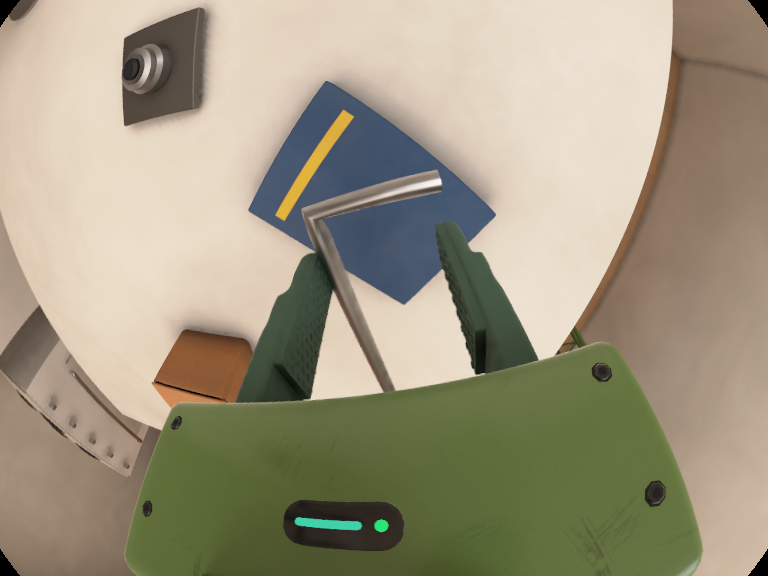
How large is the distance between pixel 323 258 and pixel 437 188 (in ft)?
0.20

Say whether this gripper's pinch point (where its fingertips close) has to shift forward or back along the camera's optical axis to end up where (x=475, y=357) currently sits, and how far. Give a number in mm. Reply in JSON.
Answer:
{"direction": "back", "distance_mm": 66}

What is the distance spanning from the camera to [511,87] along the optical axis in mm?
178

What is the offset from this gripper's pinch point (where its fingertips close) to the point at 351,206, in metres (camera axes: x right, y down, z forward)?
(-0.012, -0.013, -0.031)

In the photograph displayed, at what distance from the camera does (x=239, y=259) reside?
278 millimetres

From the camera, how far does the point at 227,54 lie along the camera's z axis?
15.3cm

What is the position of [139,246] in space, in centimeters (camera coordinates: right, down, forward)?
(-31.3, -5.3, 26.0)

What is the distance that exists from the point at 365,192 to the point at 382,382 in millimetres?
134

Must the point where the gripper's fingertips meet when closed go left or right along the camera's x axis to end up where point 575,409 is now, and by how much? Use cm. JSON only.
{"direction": "right", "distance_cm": 3.3}

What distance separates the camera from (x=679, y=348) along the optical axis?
2.340 ft

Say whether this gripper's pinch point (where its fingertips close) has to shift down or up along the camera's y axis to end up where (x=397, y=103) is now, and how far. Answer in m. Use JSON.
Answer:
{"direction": "up", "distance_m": 0.129}

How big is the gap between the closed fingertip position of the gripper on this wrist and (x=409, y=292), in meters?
0.14

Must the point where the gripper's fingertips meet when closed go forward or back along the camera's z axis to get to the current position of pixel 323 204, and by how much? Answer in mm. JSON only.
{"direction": "back", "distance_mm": 30}

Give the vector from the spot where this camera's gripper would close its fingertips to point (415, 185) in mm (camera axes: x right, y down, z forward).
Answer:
(14, -21, -35)

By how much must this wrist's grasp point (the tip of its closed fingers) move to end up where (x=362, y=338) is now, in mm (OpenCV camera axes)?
(-11, 50, 18)

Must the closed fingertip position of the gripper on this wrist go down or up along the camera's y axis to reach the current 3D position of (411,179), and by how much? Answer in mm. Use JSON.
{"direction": "up", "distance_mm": 24}

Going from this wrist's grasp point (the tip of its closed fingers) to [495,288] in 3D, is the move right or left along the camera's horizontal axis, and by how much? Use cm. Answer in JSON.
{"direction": "right", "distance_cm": 3.6}

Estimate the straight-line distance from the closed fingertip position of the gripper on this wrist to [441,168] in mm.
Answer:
106

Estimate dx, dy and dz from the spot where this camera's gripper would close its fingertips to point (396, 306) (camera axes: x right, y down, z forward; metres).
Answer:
(0.016, 0.042, 0.175)
